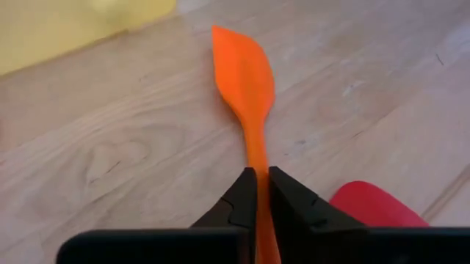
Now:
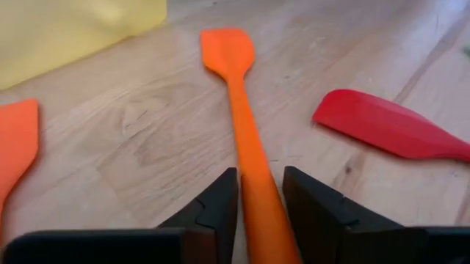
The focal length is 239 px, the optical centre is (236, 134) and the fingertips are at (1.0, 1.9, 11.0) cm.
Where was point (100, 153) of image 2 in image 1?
[50, 220]
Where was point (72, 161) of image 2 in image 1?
[15, 227]
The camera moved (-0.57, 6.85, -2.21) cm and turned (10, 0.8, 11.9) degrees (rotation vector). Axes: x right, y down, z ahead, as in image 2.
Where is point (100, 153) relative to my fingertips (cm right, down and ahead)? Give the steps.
Match in image 1: (50, 220)
Lens distortion: small
Corrected for the turn = (50, 220) rotated by (-10, -0.8, -11.9) degrees = (54, 315)
Shift in y = 315 - 153 = 162 px
Pixels from centre = 315 - 134 = 181 px
Depth = (focal length * move down - pixels from centre * move ahead) / shift = (239 * 6.85 - 181 * (-2.21)) / 162 = (1637.15 - (-400.01)) / 162 = 2037.16 / 162 = 12.6 cm
Right of the camera = (x - centre x) * depth / focal length = (100 - 236) * 12.6 / 239 = -7.2 cm
Down from the camera = (y - centre y) * depth / focal length = (153 - 134) * 12.6 / 239 = 1.0 cm
From the fingertips = (right, down, depth) - fingertips = (-7.2, 1.0, 12.6) - (1.0, 1.9, 11.0) = (-8.2, -0.9, 1.6) cm
Between the fingers? no
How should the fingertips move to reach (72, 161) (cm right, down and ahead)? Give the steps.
Match in image 1: (15, 227)
Lens distortion: small
Corrected for the turn = (15, 227) rotated by (-10, -0.8, -11.9) degrees = (15, 332)
Shift in y = 332 - 161 = 171 px
Pixels from centre = 332 - 134 = 198 px
Depth = (focal length * move down - pixels from centre * move ahead) / shift = (239 * 6.85 - 198 * (-2.21)) / 171 = (1637.15 - (-437.58)) / 171 = 2074.73 / 171 = 12.1 cm
Right of the camera = (x - centre x) * depth / focal length = (72 - 236) * 12.1 / 239 = -8.3 cm
Down from the camera = (y - centre y) * depth / focal length = (161 - 134) * 12.1 / 239 = 1.4 cm
From the fingertips = (right, down, depth) - fingertips = (-8.3, 1.4, 12.1) - (1.0, 1.9, 11.0) = (-9.3, -0.5, 1.1) cm
Between the fingers? no
